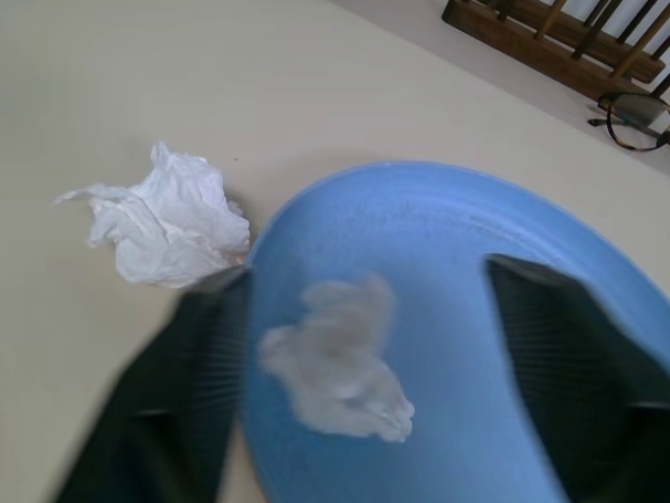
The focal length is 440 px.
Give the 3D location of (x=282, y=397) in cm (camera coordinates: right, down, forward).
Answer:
(-1.6, 4.5, 13.4)

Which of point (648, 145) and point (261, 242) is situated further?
point (648, 145)

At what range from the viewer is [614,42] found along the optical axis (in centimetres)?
45.0

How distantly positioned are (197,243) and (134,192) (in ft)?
0.096

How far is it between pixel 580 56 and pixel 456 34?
0.112 m

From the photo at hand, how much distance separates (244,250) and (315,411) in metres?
0.061

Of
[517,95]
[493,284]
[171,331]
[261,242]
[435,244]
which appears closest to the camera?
[171,331]

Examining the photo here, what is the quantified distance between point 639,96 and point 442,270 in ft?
1.062

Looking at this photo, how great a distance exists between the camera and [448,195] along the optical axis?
0.720 ft

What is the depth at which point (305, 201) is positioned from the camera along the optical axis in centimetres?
17.3

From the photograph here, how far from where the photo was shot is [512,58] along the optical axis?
16.32 inches

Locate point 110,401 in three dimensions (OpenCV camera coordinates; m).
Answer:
(-0.032, 0.021, 0.061)

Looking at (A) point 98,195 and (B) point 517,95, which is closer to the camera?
(A) point 98,195

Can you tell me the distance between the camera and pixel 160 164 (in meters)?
0.155

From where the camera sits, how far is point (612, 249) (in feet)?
0.721

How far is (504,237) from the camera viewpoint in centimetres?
22.5

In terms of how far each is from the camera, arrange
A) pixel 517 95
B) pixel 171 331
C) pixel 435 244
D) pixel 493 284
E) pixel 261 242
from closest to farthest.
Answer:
pixel 171 331, pixel 493 284, pixel 261 242, pixel 435 244, pixel 517 95

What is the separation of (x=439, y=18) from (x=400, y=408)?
409mm

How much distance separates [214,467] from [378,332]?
102 millimetres

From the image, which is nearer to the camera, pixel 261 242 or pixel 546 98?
pixel 261 242

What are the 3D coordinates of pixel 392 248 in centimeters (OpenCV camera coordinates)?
(2.6, -0.2, 20.0)

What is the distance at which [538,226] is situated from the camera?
227 millimetres

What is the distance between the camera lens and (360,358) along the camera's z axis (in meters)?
0.149
